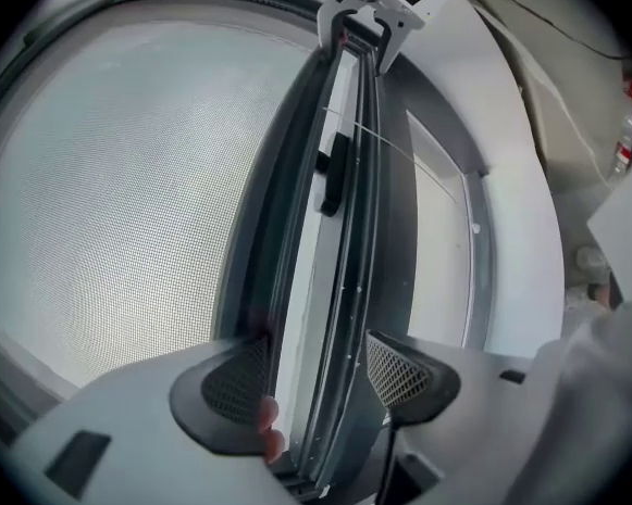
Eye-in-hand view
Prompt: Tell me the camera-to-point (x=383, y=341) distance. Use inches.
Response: 3.7

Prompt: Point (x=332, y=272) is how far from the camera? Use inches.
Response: 6.2

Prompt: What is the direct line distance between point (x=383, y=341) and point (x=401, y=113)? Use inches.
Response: 14.2

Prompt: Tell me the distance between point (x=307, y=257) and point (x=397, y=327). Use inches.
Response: 5.1

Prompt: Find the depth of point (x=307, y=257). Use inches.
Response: 7.6

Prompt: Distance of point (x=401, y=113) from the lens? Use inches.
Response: 9.0

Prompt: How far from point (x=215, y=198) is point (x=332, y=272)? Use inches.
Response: 5.7

